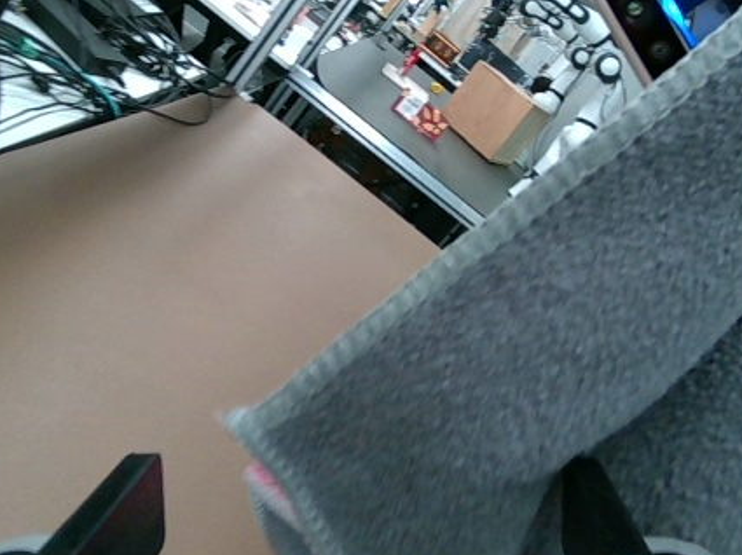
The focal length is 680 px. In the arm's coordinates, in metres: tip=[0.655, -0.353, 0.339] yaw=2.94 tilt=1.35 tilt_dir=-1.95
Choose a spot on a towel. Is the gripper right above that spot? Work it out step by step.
Towel: pixel (707, 308)
Where the gripper would land: (366, 470)
Gap right in the picture ≈ 0.026 m
Gap up in the picture ≈ -0.008 m, after correcting for the viewing angle (in raw pixels, the point is above the landing spot)
Picture right, in the arm's axes = (cos(yaw), sin(yaw)) = (cos(2.94), sin(2.94)) = (-0.980, 0.200)
Picture up, in the arm's axes = (-sin(yaw), cos(yaw)) = (-0.200, -0.980)
Move = gap right × picture right + gap up × picture up = 0.026 × (-0.980, 0.200) + (-0.008) × (-0.200, -0.980) = (-0.024, 0.013) m
New position = tip + move = (0.655, -0.353) + (-0.024, 0.013) = (0.631, -0.340) m
Distance to move = √((-0.024)² + 0.013²) = 0.027 m
Lined up (within 0.02 m)? 0.027 ≥ 0.02, so no
